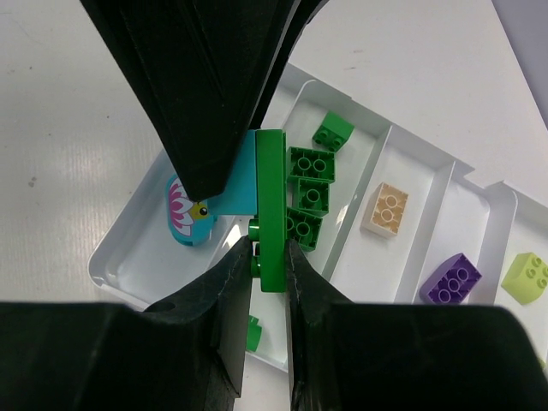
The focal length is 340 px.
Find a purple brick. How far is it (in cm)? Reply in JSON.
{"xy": [451, 278], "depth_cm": 33.8}
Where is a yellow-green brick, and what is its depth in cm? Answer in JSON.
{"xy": [529, 276], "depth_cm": 36.0}
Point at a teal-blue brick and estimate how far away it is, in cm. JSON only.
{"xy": [240, 184], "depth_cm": 12.5}
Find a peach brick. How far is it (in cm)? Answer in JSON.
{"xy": [385, 208], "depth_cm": 34.3}
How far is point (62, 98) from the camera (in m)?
0.325
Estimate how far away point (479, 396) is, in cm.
2.9
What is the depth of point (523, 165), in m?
0.427
